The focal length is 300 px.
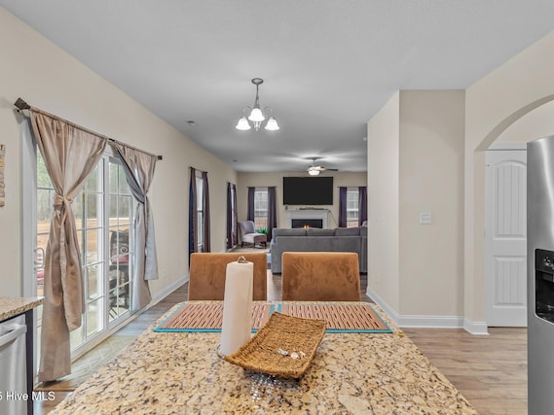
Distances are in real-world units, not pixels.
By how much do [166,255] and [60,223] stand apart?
7.28ft

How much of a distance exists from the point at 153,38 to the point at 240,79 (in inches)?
34.8

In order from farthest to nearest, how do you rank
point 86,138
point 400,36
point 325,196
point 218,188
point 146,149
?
point 325,196, point 218,188, point 146,149, point 86,138, point 400,36

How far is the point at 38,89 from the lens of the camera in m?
2.14

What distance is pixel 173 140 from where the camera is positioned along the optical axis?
4.63 metres

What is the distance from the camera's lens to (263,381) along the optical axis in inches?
30.3

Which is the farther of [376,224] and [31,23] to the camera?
[376,224]

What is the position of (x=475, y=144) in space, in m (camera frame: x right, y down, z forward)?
(2.00, -0.64, 3.03)

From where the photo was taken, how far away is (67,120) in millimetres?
2405

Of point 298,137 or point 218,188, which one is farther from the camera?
point 218,188

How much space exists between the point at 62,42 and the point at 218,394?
2.69 m

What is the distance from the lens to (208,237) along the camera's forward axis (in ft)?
20.9

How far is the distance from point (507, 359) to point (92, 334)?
3758 millimetres

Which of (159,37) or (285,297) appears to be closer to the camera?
(285,297)

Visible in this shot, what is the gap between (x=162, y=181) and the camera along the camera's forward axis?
4217 millimetres

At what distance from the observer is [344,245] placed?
574 cm

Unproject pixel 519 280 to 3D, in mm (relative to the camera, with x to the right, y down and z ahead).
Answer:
(2573, 775, 3192)

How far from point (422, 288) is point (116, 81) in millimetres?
3801

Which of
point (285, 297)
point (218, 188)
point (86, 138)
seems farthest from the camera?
point (218, 188)

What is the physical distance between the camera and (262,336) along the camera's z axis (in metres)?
0.94

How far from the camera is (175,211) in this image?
15.4 ft

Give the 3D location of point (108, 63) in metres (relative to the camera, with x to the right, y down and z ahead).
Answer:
(-1.44, -1.23, 2.58)

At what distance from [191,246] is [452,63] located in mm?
4492
